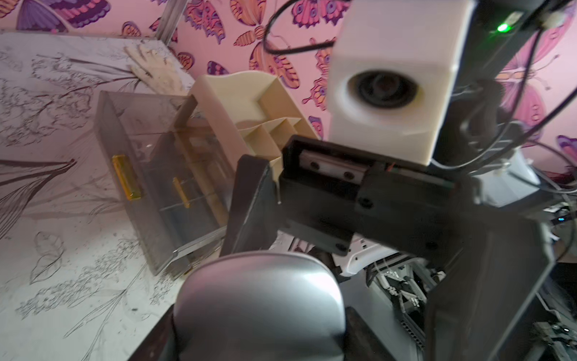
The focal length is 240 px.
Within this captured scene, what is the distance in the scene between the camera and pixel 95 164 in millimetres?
405

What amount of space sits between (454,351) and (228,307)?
0.087 m

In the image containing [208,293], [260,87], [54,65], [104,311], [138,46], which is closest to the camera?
[208,293]

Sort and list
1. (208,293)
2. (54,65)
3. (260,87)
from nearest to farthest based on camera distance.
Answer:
(208,293)
(260,87)
(54,65)

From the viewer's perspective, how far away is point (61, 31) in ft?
1.688

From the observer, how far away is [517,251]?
0.102 meters

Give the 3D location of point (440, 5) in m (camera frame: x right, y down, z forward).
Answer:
(0.039, -0.043, 0.069)

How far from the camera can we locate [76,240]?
329 millimetres

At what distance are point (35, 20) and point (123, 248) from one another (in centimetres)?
50.2

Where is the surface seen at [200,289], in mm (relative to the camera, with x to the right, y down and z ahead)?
(-26, 30, 69)

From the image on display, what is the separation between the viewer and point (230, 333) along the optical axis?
69 millimetres

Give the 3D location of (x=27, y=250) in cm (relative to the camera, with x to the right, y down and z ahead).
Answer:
(-34.5, 8.6, 28.5)

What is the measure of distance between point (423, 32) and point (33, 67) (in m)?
0.641

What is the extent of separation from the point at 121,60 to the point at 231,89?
42.5 centimetres

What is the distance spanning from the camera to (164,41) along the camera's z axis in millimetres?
779

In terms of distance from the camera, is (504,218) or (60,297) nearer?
(504,218)

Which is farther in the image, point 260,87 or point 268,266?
point 260,87

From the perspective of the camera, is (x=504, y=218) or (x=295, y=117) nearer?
(x=504, y=218)

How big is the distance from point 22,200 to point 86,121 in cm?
18.5

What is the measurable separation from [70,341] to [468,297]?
1.338 ft

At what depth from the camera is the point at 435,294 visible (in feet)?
0.449

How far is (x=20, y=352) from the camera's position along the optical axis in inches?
9.51

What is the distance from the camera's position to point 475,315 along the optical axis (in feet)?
0.318
